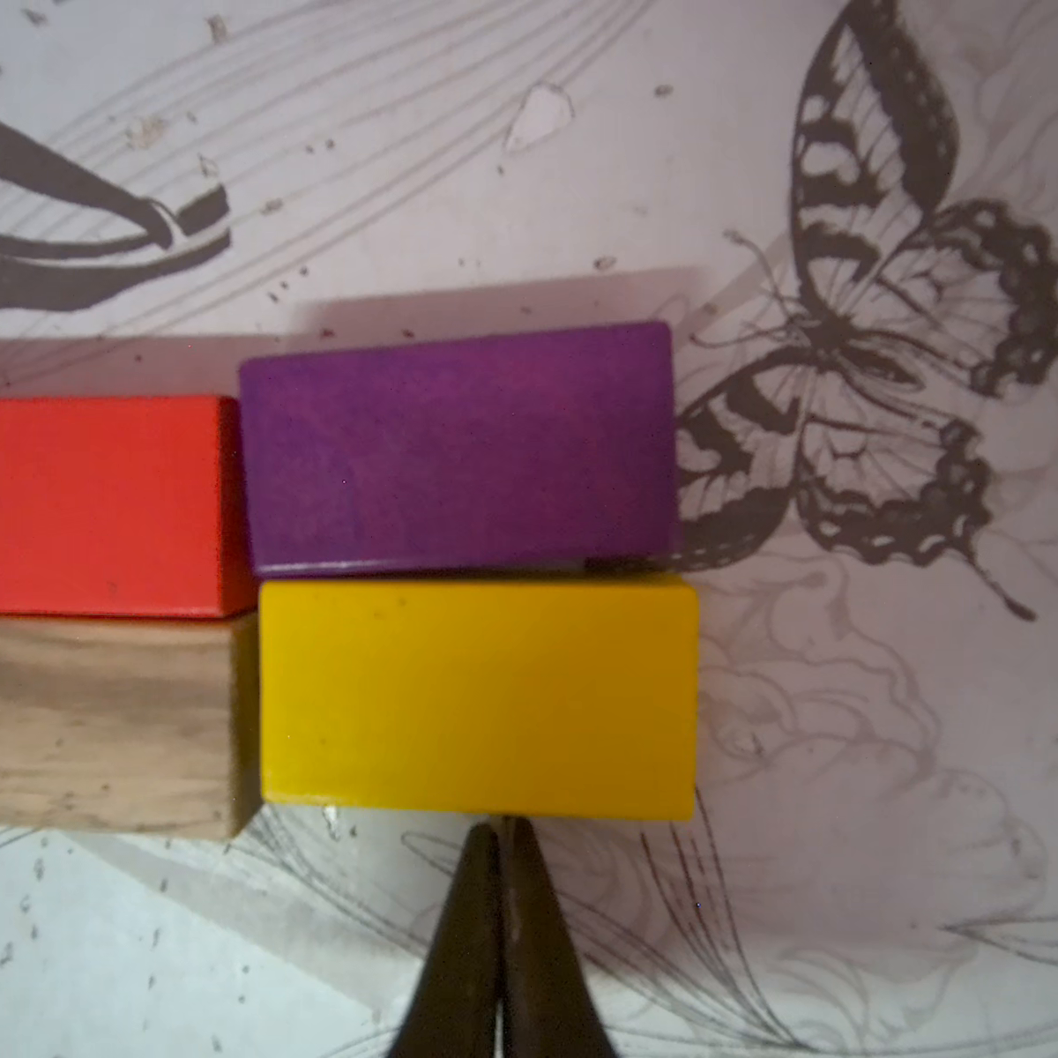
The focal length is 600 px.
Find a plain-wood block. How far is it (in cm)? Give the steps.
Position in the image: (50, 725)
Edges: (57, 618), (58, 828)
Apparent span = √((58 - 57)² + (828 - 618)²) = 210 px
Real span ≈ 2.9 cm
Distance = focal length × real span / apparent span = 600 × 2.9 / 210 = 8.3 cm
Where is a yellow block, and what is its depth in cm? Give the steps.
Position in the image: (478, 697)
Edges: (261, 698), (697, 698)
Apparent span = 697 - 261 = 436 px
Real span ≈ 6.0 cm
Distance = focal length × real span / apparent span = 600 × 6.0 / 436 = 8.3 cm
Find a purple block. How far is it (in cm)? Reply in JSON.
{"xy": [458, 448], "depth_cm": 8.1}
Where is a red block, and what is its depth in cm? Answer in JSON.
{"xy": [31, 502], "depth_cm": 8.6}
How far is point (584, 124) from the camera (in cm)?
9.1
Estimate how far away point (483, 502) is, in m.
0.081
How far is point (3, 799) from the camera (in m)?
0.089
